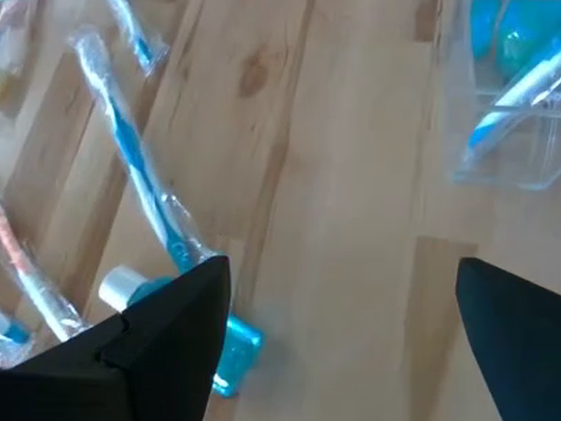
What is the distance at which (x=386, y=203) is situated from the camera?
25.5 centimetres

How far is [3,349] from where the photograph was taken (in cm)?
26.9

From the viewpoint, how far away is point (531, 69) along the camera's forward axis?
0.665 feet

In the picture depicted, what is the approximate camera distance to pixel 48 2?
1.179 feet

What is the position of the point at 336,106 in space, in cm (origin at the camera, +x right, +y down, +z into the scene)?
(3.6, -6.6, 28.1)

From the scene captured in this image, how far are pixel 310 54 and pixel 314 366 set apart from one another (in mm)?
198

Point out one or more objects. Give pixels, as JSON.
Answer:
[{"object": "organiser", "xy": [526, 130]}, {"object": "teal toothpaste tube", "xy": [229, 346]}]

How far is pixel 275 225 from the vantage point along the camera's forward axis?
26.4 centimetres

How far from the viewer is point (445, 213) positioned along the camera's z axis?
24.6cm

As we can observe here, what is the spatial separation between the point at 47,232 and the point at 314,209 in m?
0.175

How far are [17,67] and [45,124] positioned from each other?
6.2 cm

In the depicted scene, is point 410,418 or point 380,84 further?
point 380,84

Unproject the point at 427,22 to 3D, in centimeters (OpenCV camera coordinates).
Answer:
(9.7, -12.5, 28.7)

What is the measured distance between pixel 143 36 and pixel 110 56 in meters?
0.031

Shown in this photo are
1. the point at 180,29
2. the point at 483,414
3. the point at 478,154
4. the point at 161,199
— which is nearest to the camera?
the point at 483,414

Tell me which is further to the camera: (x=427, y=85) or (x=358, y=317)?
(x=427, y=85)

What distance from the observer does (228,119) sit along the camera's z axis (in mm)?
293

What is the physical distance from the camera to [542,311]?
0.072 metres
